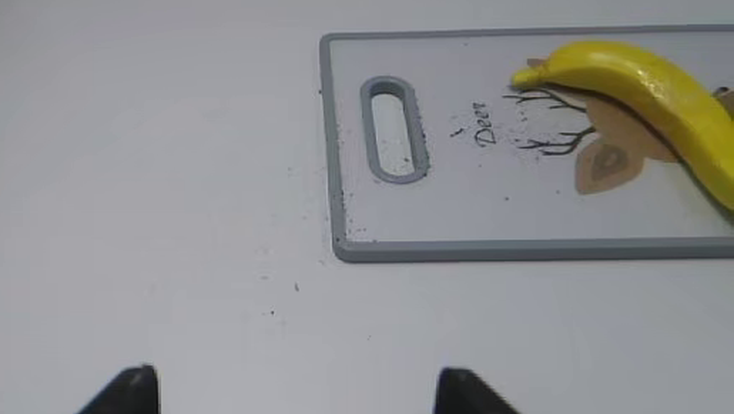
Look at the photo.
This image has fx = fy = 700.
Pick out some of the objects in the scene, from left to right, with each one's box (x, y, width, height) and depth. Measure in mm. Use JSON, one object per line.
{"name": "gray cutting board", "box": [321, 27, 413, 234], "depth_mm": 484}
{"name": "yellow banana", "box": [512, 41, 222, 169], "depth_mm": 457}

